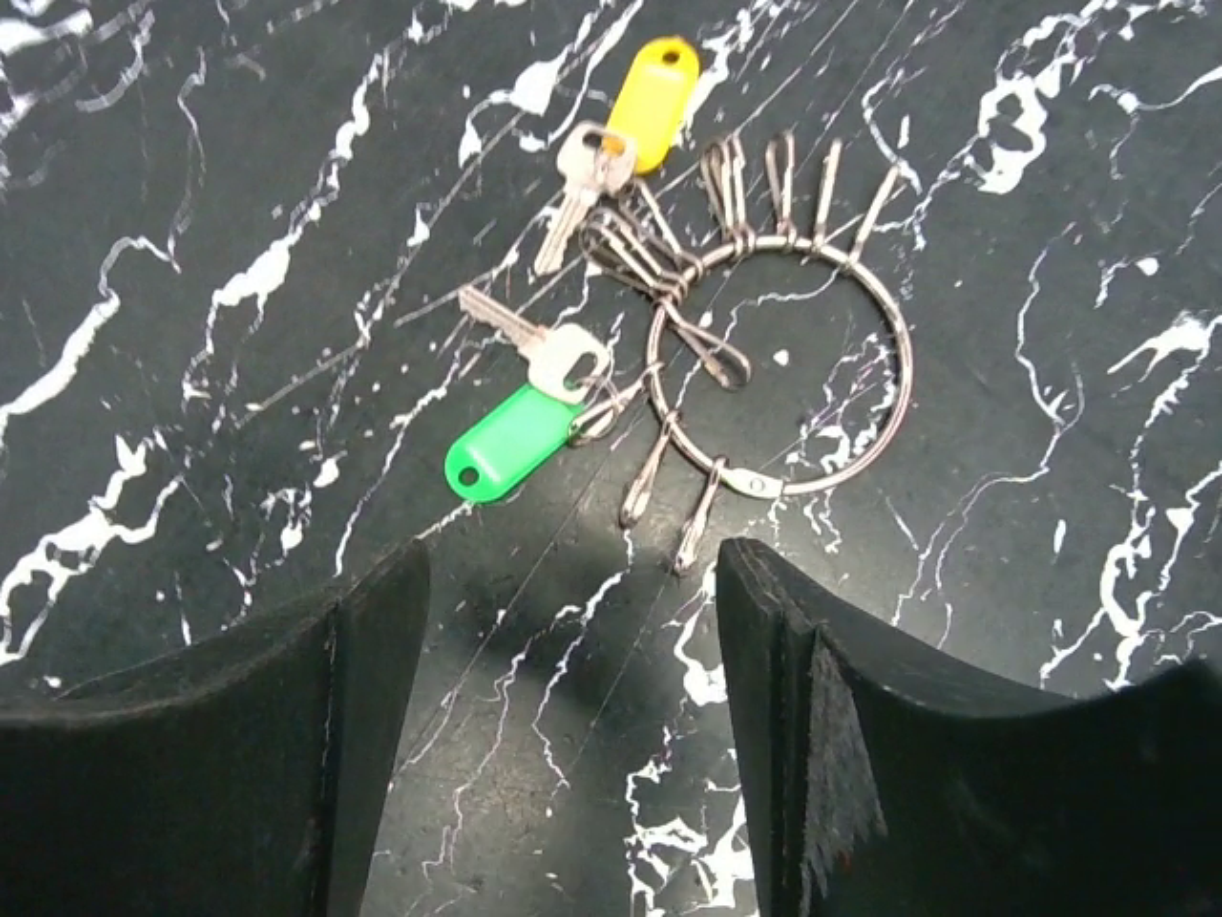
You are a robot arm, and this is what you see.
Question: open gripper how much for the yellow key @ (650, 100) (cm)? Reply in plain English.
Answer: My estimate is 2.3 cm.

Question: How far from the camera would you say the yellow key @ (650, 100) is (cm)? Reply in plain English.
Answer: Its depth is about 24.5 cm.

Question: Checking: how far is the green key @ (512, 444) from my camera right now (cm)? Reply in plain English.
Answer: The depth is 22.8 cm.

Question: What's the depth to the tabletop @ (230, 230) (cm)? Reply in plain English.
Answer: Roughly 24.1 cm from the viewpoint.

